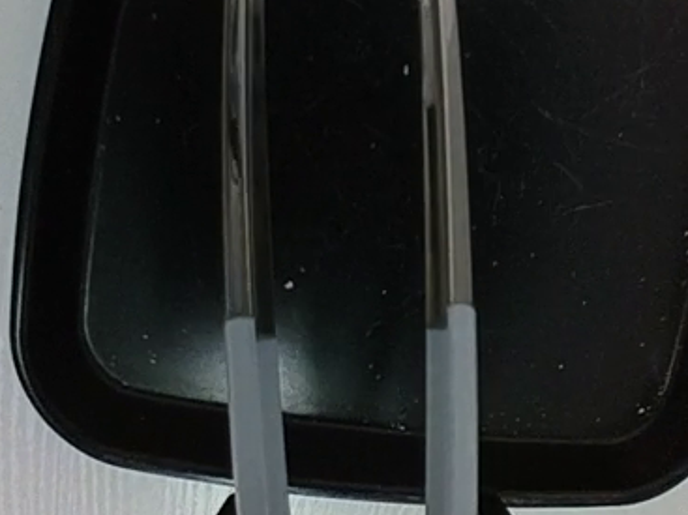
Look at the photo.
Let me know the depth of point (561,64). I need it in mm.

It's roughly 197 millimetres from the lens.

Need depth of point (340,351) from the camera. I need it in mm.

Maybe 207 millimetres.

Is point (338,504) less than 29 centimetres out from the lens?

Yep

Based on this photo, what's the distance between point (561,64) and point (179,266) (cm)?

I'd say 14.0 centimetres.

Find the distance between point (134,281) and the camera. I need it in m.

It's roughly 0.198 metres from the lens.

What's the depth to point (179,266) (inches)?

The depth is 7.8 inches.

